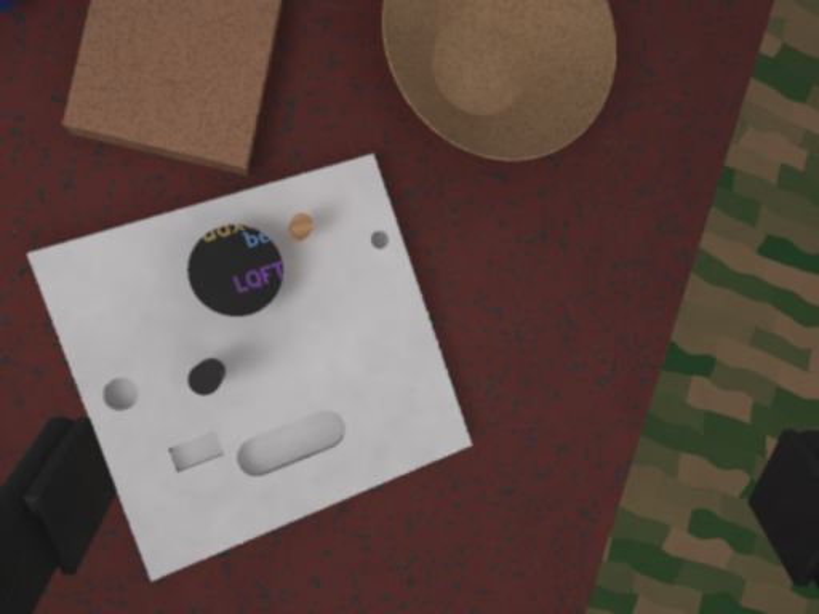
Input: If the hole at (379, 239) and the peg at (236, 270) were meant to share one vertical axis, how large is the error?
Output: ~3.7in
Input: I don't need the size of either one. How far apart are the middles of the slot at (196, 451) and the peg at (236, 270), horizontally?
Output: ~4.4in
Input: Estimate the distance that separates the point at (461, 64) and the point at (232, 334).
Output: ~9.6in
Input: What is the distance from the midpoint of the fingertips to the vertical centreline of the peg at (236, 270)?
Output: ~2.5in
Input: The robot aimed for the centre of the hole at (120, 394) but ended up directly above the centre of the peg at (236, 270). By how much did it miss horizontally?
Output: ~3.9in
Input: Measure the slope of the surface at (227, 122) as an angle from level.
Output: ~0 degrees
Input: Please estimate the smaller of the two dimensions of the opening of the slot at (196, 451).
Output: ~0.6in
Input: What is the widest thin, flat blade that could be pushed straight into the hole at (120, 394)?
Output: ~0.8in
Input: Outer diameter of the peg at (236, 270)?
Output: ~2.1in
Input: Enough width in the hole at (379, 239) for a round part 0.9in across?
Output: No
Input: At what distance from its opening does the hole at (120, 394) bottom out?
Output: ~0.4in
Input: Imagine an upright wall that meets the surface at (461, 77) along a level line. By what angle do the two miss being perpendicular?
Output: ~0 degrees
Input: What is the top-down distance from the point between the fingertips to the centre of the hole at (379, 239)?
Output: ~3.5in
